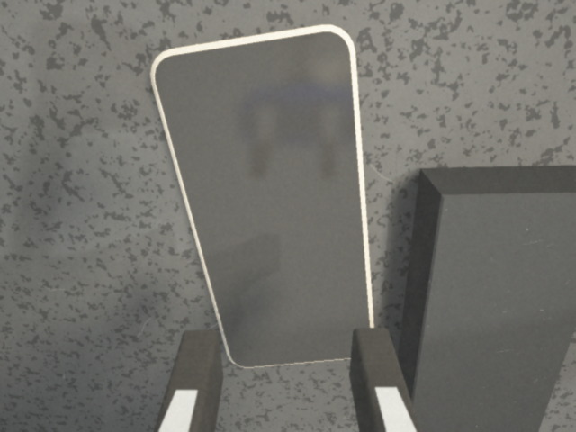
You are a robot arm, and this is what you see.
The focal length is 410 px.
Query: Does pixel <135, 263> appear deeper in the image than the phone seen at <274, 188>?
Result: yes
Query: depth from camera for pixel <544, 27>
Result: 14.6 cm
Query: What is the distance between the camera and the box seen at <489, 295>?
Result: 16.1 cm
Query: Depth of pixel <499, 307> from the viewer?
Result: 16.3 cm
Query: camera distance: pixel <10, 84> less than pixel <548, 411>?
Result: yes
Query: Give me the range from the camera to pixel <426, 193>.
Result: 16.1 cm
Query: Please report the distance between the lens and pixel <456, 391>.
Result: 18.4 cm
